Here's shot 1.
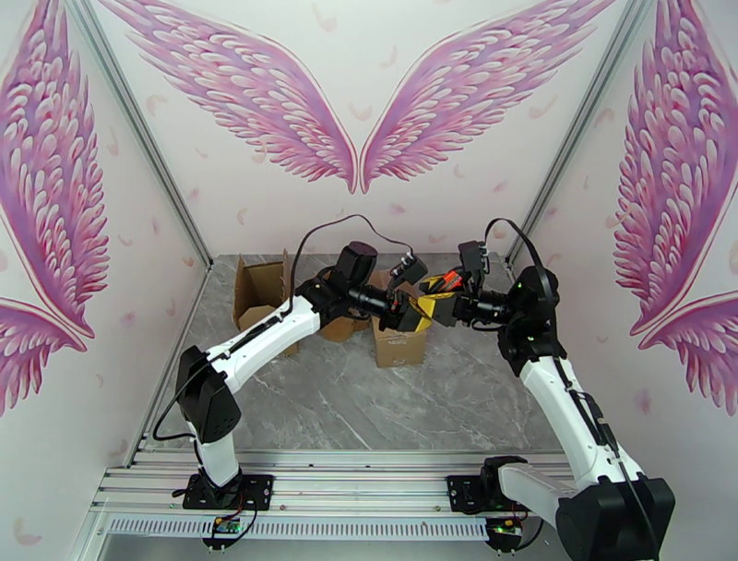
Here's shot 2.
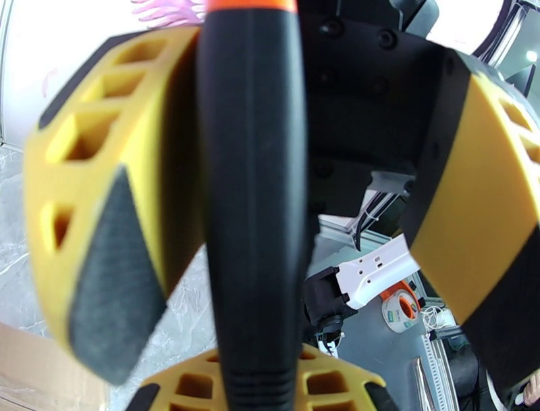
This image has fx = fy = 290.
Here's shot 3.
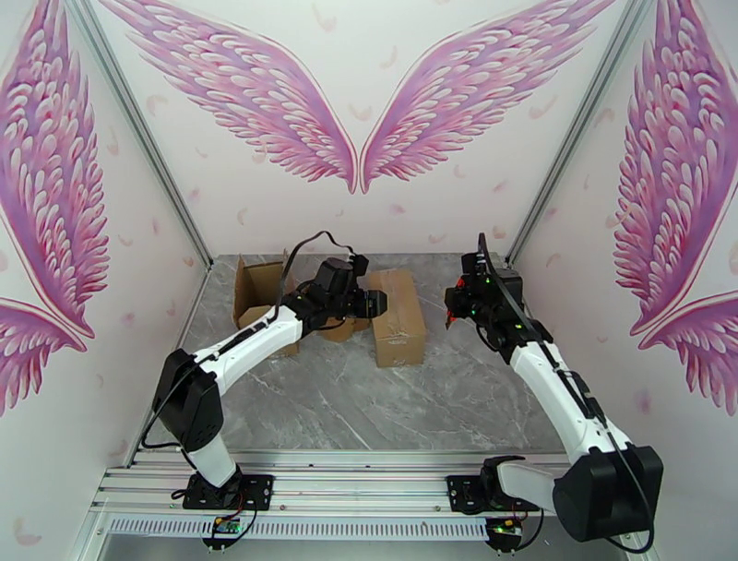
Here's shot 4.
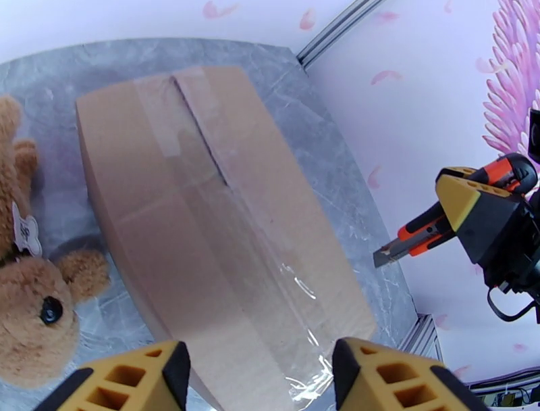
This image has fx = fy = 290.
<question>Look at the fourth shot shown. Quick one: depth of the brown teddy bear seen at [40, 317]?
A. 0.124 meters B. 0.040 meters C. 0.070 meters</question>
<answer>A</answer>
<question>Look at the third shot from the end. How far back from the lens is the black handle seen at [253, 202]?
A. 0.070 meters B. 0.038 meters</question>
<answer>B</answer>
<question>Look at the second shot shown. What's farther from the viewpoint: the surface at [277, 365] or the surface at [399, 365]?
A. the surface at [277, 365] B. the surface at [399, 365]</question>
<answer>B</answer>
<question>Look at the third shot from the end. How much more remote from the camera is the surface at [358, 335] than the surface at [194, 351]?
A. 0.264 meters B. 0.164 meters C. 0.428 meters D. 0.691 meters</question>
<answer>B</answer>
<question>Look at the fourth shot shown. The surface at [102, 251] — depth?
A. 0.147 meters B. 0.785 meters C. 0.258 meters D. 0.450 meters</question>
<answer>C</answer>
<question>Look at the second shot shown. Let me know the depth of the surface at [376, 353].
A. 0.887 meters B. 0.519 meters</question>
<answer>B</answer>
